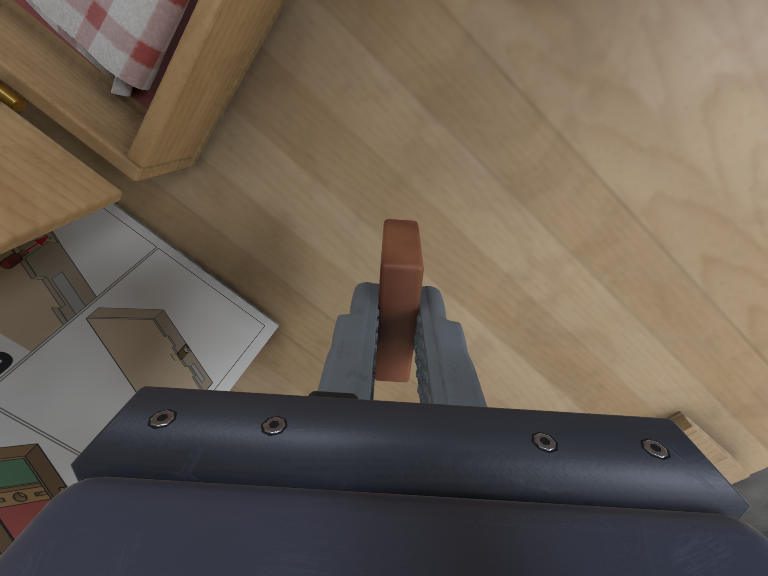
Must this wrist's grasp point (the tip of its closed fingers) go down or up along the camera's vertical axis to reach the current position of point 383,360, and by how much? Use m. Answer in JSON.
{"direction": "down", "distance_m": 0.024}

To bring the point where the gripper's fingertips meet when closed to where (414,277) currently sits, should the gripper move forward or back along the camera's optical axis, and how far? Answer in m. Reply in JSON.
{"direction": "back", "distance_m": 0.030}

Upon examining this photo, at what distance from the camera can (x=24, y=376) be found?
8.68 inches

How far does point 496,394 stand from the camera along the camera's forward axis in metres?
0.323

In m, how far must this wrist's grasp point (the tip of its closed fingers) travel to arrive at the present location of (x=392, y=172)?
0.120

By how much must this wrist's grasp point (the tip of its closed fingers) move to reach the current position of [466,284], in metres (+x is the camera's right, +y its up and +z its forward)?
(0.057, 0.010, 0.115)

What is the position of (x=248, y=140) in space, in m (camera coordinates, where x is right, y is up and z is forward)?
(-0.092, 0.100, 0.250)

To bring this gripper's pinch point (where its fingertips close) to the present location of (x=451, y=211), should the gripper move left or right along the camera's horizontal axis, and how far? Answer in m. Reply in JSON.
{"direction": "right", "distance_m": 0.041}

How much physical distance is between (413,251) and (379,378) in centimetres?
5.9

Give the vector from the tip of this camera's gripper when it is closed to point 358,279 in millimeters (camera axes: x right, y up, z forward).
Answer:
(-26, 14, 124)

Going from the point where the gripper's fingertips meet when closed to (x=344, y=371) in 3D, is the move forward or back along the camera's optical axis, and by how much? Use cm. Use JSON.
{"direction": "back", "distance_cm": 6.1}

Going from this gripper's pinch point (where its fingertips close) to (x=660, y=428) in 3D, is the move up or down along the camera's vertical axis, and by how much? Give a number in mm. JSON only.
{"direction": "down", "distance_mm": 21}

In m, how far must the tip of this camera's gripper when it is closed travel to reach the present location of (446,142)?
0.129

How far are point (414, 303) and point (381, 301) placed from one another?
1.3 cm

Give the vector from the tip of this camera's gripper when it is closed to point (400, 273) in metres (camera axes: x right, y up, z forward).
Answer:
(0.000, 0.012, -0.031)

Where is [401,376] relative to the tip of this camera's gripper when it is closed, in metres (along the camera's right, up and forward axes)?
(0.002, -0.032, -0.003)

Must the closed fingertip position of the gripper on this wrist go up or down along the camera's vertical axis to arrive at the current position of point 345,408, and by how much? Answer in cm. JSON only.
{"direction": "down", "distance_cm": 1.7}

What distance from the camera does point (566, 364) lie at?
30.0cm

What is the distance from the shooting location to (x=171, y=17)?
0.204 meters
